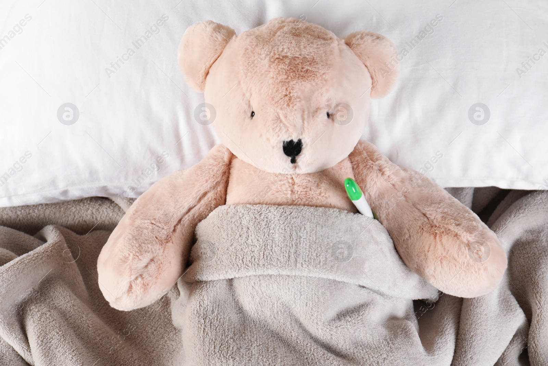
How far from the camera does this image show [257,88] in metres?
0.57

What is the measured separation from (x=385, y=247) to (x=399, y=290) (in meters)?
0.08

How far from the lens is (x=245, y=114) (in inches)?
23.0

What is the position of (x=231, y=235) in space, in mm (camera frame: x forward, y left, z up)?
(605, 70, -86)

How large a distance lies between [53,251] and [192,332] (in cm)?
39

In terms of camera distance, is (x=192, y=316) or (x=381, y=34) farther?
(x=381, y=34)

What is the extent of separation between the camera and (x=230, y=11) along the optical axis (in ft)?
2.51

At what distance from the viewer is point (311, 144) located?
568mm

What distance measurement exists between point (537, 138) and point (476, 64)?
0.19 metres

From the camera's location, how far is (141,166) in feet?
2.61

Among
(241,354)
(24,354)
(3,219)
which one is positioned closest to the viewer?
(241,354)

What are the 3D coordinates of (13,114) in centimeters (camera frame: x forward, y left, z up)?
(77, 54, 14)

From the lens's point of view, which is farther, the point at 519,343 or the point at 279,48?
the point at 519,343

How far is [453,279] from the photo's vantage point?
0.60 m

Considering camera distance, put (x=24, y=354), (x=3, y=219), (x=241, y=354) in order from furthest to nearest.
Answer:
(x=3, y=219), (x=24, y=354), (x=241, y=354)

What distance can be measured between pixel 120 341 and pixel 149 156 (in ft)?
1.22

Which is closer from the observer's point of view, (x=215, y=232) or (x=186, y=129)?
(x=215, y=232)

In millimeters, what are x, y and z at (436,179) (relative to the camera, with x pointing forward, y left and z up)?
(799, -352, 7)

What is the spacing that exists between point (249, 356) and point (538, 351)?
0.53 meters

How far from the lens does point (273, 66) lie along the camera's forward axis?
1.86ft

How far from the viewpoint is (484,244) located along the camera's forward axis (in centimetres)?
59

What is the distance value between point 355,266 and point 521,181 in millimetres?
458

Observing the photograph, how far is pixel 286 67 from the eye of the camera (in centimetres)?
56
